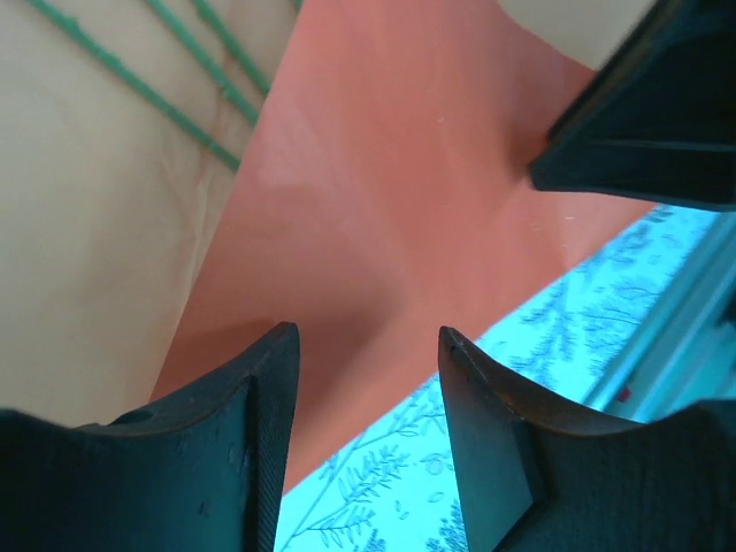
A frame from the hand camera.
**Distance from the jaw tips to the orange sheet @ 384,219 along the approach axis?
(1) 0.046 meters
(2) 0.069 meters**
2

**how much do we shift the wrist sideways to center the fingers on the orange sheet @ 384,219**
right by 0.007 meters

